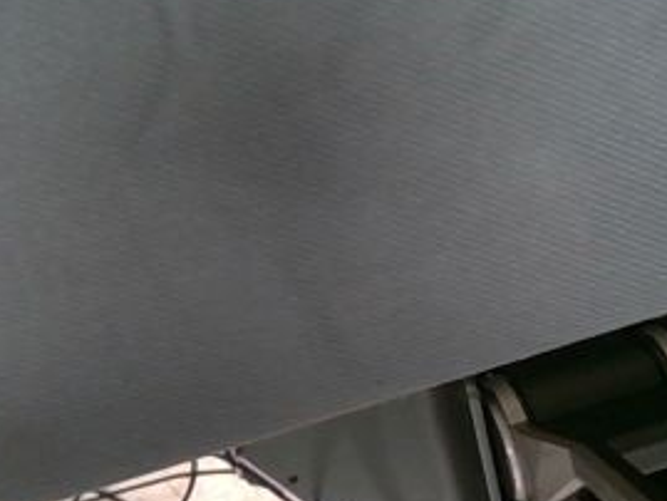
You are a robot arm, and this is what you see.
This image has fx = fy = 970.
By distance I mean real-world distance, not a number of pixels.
Question: Based on this photo, what's the distance between the point at 216,159 and the point at 340,479?
Answer: Around 71.9 centimeters.

Question: Estimate the distance from the camera to the point at 459,410.
Answer: That's 81.3 centimeters.

Question: Length of the straight line joining the point at 283,202 and the point at 457,316?
Answer: Somewhere around 3.6 centimeters.

Question: depth check: the point at 281,474 beyond the point at 283,202?
Answer: yes

Question: What is the depth value of the point at 340,479?
Answer: Approximately 83.2 centimeters.

